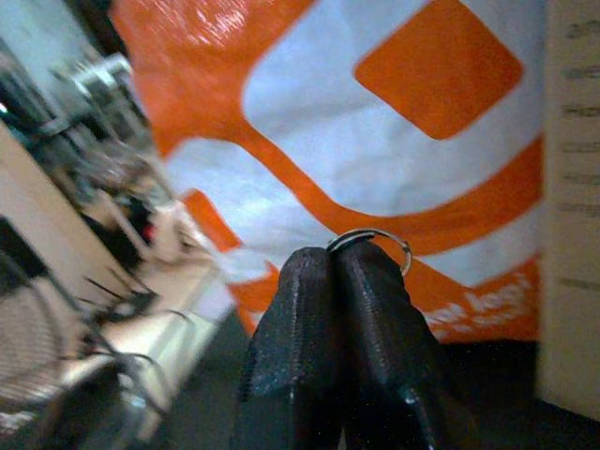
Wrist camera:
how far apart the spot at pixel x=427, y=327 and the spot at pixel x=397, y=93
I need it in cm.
It's about 13.9 cm.
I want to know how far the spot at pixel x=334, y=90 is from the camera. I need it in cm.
Its depth is about 18.8 cm.
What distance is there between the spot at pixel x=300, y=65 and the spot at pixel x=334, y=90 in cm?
They're about 2.1 cm apart.
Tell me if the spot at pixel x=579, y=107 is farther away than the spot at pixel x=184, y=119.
no
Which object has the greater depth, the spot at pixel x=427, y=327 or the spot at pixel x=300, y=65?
The spot at pixel x=300, y=65, I'd say.
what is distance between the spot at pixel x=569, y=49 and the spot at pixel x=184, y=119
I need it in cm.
Just about 20.8 cm.
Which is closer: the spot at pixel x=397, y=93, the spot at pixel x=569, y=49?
Looks like the spot at pixel x=569, y=49.
